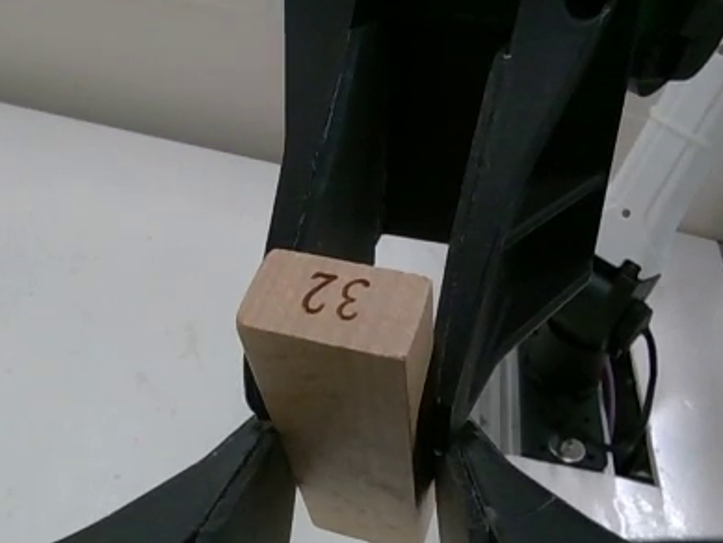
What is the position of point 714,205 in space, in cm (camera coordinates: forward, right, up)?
(85.5, 42.0, 7.8)

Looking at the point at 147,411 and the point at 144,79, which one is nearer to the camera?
the point at 147,411

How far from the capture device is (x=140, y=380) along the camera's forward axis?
563mm

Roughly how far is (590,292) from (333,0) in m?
0.44

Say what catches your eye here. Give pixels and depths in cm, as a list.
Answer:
- block (339, 397): 10.9 cm

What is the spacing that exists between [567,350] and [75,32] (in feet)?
2.10

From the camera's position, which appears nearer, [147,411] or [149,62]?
[147,411]

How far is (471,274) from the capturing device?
0.12 m

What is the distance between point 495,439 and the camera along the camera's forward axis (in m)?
0.58

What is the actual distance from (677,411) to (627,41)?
57.4 centimetres

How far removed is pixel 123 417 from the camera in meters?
0.53

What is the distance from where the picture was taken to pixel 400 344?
0.320 ft

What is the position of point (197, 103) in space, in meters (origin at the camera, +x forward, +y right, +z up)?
(0.871, -0.189, 0.192)

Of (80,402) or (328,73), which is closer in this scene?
(328,73)

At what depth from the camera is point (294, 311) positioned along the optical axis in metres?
0.10

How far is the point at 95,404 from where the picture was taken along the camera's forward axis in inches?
21.14

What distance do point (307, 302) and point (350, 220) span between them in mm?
51

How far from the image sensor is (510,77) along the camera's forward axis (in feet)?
0.42
